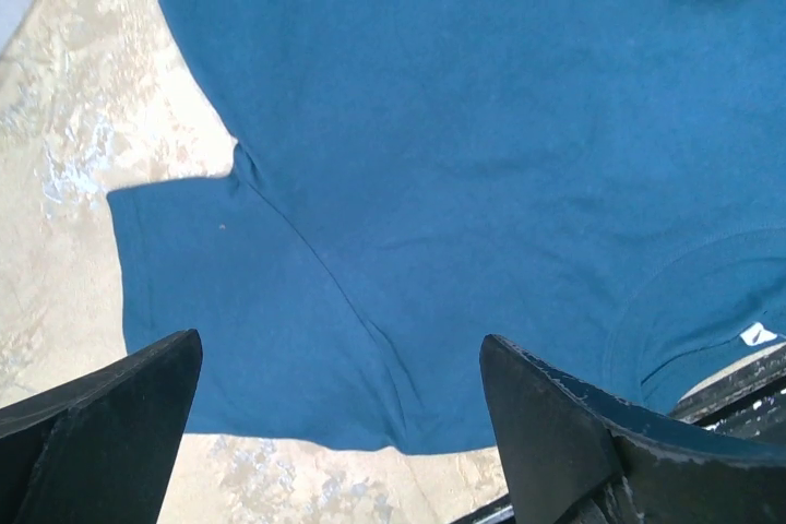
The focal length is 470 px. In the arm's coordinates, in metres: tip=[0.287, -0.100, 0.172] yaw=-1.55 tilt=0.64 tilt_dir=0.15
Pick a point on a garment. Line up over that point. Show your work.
Garment: at (525, 174)
Going straight down, the gripper lands at: (373, 254)
Error right in the image: about 0.090 m
Error up in the image: about 0.051 m
Image right, in the arm's axes = (cos(yaw), sin(yaw)) = (cos(-1.55), sin(-1.55)) = (0.021, -1.000)
Image up, in the arm's axes = (-sin(yaw), cos(yaw)) = (1.000, 0.021)
Move = error right * image right + error up * image up = 0.090 * (0.021, -1.000) + 0.051 * (1.000, 0.021) = (0.053, -0.089) m
New position = tip + move = (0.287, -0.100) + (0.053, -0.089) = (0.340, -0.189) m
Length of the move = sqrt(0.053^2 + (-0.089)^2) = 0.104 m
Already lined up (within 0.02 m)? 0.104 >= 0.02, so no
